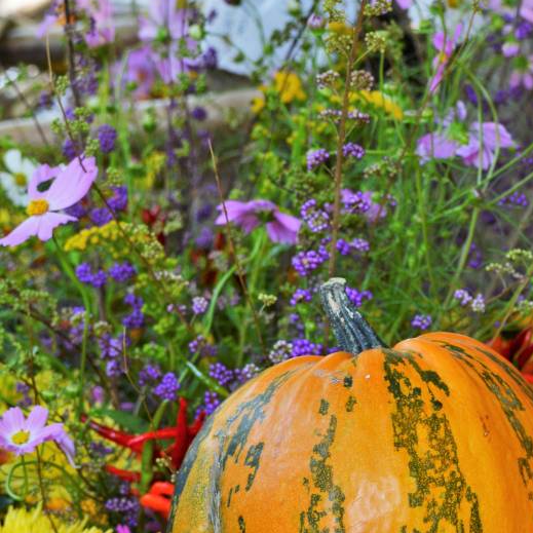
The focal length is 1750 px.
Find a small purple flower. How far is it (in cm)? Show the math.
Position in the image: (258, 218)
Opposite edges: (217, 207), (299, 229)
Span in pixels = √((299 - 217)² + (229 - 207)²) = 85 px
True span ≈ 5.8 cm
Depth = focal length × true span / span in pixels = 1750 × 5.8 / 85 = 119.4 cm
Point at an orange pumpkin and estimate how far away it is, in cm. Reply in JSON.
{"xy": [380, 520], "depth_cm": 89.1}
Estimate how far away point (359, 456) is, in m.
0.902
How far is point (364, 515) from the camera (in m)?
0.892
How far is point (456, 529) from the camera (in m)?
0.895
